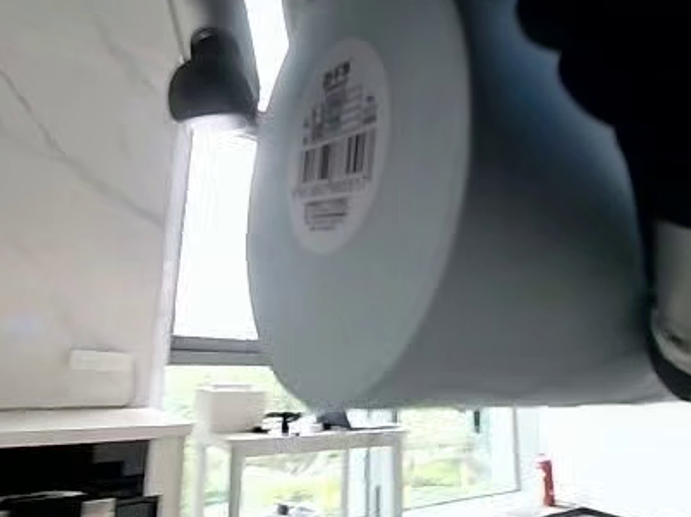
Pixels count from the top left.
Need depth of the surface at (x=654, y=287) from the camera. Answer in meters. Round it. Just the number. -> 0.08
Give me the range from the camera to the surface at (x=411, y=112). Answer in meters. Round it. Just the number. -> 0.07
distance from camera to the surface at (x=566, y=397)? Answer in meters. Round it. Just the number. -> 0.09
